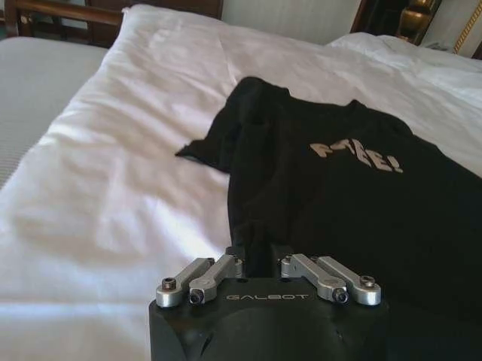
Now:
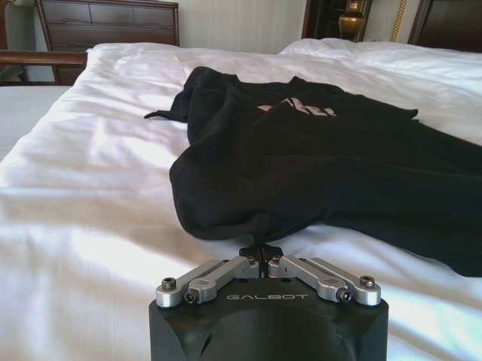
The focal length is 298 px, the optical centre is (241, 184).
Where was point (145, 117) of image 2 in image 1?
[176, 155]
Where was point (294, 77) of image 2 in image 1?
[354, 101]
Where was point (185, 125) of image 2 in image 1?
[225, 178]
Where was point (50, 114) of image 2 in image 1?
[64, 124]
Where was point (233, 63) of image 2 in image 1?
[282, 59]
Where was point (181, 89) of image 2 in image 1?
[223, 101]
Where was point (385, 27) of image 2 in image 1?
[450, 31]
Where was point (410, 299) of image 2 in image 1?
out of view
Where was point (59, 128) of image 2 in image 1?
[69, 163]
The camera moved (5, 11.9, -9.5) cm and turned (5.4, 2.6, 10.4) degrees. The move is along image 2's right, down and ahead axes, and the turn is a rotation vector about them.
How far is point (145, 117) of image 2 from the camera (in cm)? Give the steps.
Match in image 1: (176, 155)
Lens distortion: small
With the camera's turn undone = (176, 155) rotated by (-5.4, -2.6, -10.4) degrees = (160, 196)
Disparity in y = 196 - 117 = 79 px
Pixels from centre = 196 - 184 = 12 px
Depth = (focal length * move down - pixels from centre * move ahead) / disparity = (298 * 11.9 - 12 * (-9.5)) / 79 = (3546.2 - (-114)) / 79 = 3660.2 / 79 = 46.3 cm
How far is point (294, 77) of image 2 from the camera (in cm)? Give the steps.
Match in image 1: (354, 101)
Lens distortion: small
With the camera's turn undone = (354, 101) rotated by (-5.4, -2.6, -10.4) degrees = (323, 114)
Disparity in y = 114 - 77 = 37 px
Pixels from centre = 114 - 184 = -70 px
Depth = (focal length * move down - pixels from centre * move ahead) / disparity = (298 * 11.9 - (-70) * (-9.5)) / 37 = (3546.2 - 665) / 37 = 2881.2 / 37 = 77.9 cm
